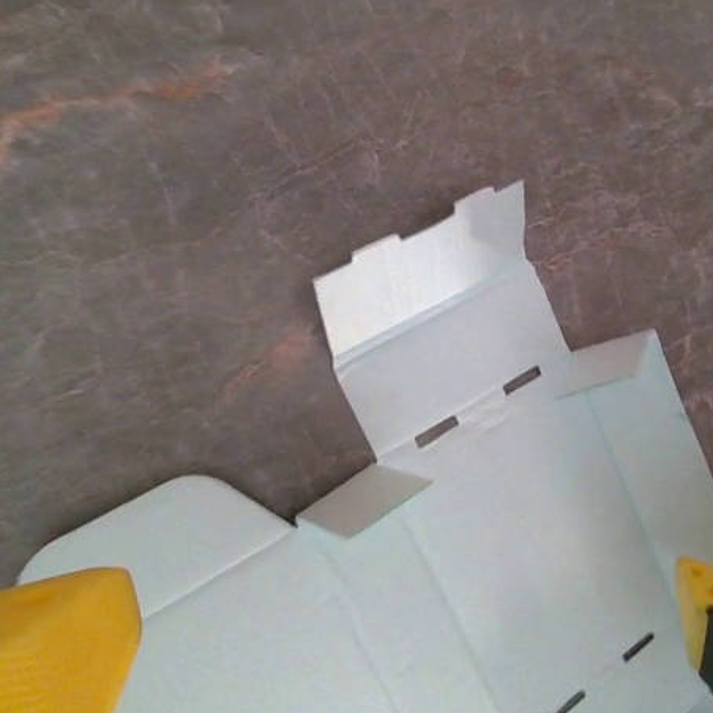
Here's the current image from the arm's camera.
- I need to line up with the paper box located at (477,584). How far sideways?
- 1.6 cm right
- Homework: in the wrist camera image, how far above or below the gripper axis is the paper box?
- 13.2 cm down
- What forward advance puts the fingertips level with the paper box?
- 12.6 cm
